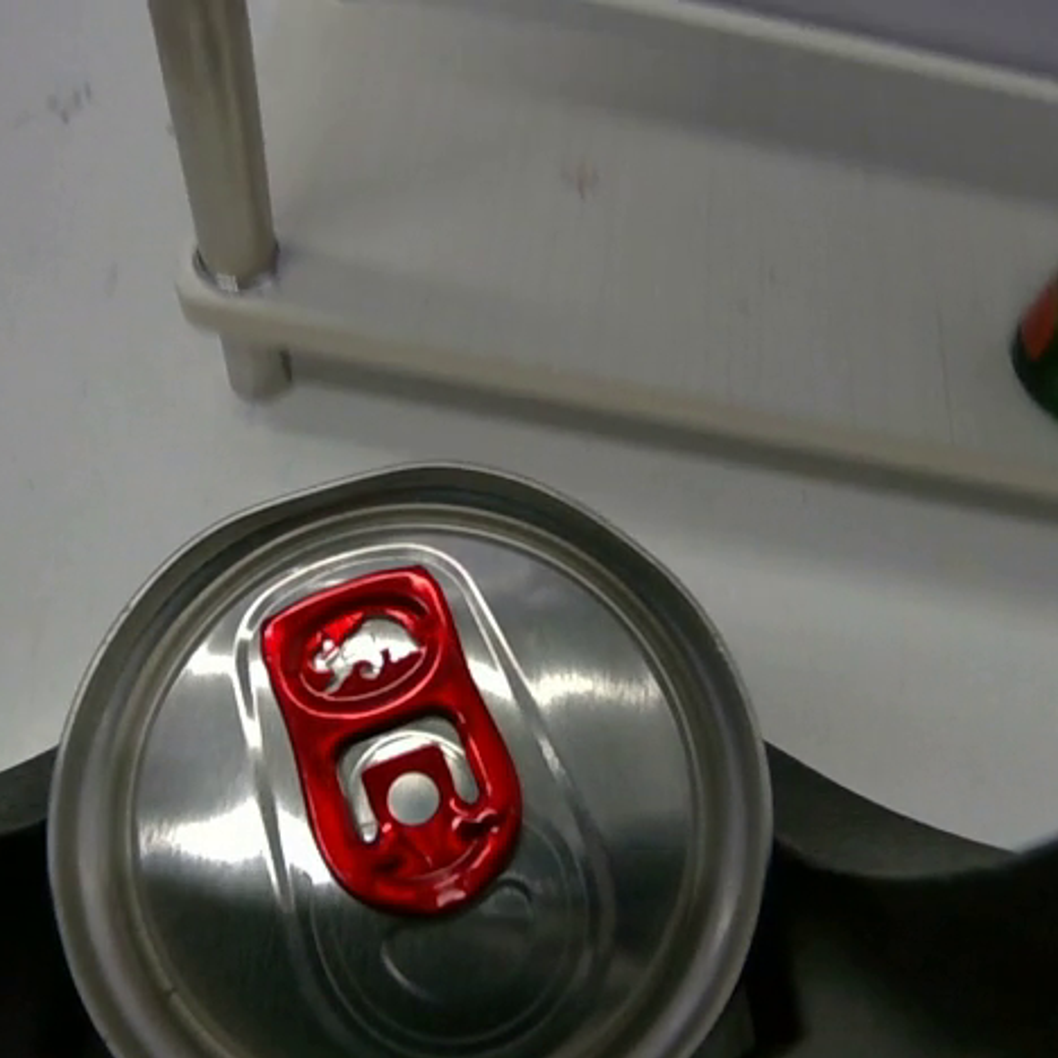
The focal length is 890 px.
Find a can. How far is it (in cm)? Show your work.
Position in the image: (410, 790)
Edge pixels: (57, 775), (765, 775)
Apparent span = 765 - 57 = 708 px
Actual span ≈ 6.5 cm
Depth = focal length * actual span / apparent span = 890 * 6.5 / 708 = 8.2 cm
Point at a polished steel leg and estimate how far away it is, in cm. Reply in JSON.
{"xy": [204, 35], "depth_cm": 21.3}
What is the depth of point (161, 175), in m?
0.391
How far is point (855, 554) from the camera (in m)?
0.351
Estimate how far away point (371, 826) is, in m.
0.082
